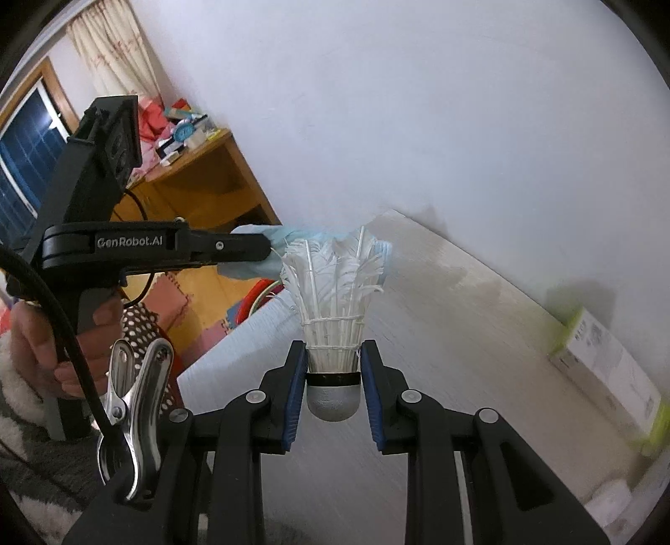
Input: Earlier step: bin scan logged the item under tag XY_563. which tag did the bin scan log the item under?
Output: XY_563
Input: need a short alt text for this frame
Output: Two handheld grippers working over a white tabletop
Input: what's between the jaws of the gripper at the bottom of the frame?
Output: a white shuttlecock
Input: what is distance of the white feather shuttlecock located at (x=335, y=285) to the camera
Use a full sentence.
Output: The camera sees the white feather shuttlecock located at (x=335, y=285) at a depth of 0.113 m.
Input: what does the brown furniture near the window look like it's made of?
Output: wood
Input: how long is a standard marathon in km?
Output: about 42.2 km
